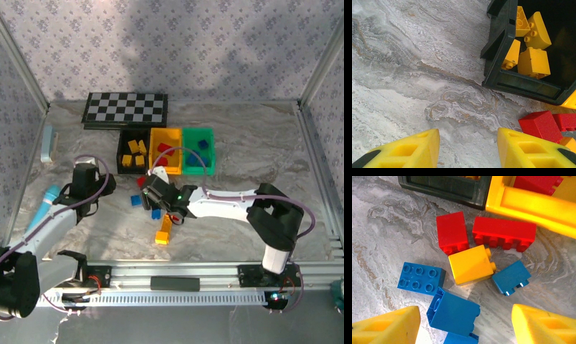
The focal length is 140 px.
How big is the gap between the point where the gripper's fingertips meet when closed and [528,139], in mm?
39

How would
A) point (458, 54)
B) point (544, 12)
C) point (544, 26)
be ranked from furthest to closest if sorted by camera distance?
point (544, 12), point (544, 26), point (458, 54)

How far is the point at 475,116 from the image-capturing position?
0.183 metres

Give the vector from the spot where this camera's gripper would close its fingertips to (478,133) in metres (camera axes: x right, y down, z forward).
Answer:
(0.015, 0.028, 0.085)

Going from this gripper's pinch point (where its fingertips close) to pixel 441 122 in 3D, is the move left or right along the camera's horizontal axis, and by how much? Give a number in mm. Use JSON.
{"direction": "left", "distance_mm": 31}

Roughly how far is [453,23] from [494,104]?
0.453ft

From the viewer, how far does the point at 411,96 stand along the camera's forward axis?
0.166 metres

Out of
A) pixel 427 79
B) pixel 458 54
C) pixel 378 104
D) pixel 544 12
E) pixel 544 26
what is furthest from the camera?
pixel 544 12

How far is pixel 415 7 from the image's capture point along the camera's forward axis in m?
0.202

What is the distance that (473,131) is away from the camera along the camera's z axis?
0.176 metres

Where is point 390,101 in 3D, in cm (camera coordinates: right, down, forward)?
(-8.8, 2.0, 15.8)

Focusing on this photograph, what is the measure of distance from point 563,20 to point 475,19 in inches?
5.42

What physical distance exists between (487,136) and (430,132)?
0.381 feet

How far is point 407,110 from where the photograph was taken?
160 mm

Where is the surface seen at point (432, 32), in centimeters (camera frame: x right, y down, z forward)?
(-4.8, -7.4, 19.9)

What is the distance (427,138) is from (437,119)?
9.5 cm

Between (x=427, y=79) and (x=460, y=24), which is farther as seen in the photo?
(x=460, y=24)

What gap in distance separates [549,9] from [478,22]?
0.424 ft

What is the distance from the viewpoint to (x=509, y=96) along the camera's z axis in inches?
8.16

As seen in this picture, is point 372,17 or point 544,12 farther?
point 544,12

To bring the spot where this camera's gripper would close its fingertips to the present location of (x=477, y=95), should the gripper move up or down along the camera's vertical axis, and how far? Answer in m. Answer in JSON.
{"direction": "up", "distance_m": 0.019}

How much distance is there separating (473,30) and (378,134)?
19.1 centimetres

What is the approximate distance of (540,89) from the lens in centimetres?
18.0

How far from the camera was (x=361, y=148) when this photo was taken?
13.8cm

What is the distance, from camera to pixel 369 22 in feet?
0.578

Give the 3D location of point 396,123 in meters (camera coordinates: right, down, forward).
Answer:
(-0.078, 0.044, 0.153)

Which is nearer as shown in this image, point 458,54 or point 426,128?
point 426,128
